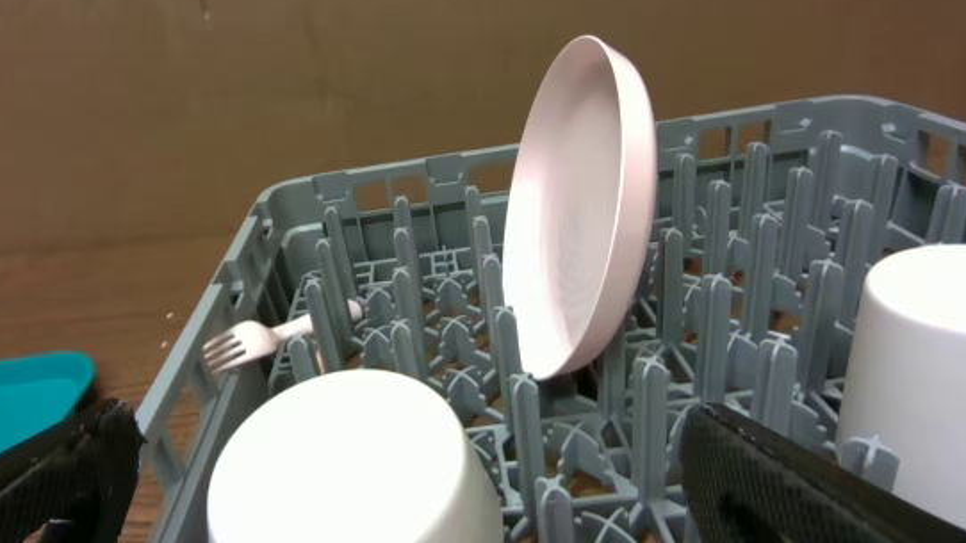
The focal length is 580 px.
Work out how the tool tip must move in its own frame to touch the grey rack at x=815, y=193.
0.288 m to the right; 0.081 m down; 0.311 m forward

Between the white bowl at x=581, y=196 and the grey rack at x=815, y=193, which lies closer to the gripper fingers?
The white bowl

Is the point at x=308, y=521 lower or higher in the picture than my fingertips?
Lower

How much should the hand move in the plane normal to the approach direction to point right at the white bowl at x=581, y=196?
0.100 m to the right; 0.057 m down

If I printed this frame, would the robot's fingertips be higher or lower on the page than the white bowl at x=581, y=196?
Lower

